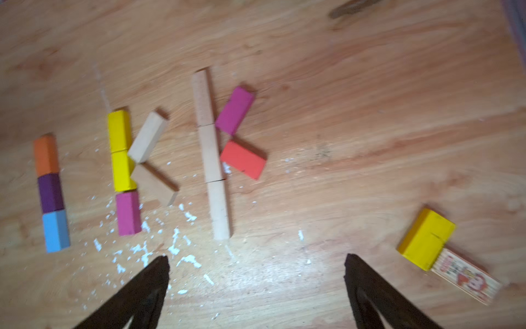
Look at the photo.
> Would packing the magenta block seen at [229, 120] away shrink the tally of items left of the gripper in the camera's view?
Yes
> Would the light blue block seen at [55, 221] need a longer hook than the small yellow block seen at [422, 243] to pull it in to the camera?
Yes
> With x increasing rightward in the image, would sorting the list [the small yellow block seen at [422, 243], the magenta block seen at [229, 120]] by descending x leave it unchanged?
Yes
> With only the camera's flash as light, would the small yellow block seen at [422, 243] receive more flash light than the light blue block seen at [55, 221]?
Yes
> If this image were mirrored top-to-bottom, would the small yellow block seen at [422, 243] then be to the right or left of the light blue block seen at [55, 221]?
Right
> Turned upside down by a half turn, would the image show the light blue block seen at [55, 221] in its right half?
Yes
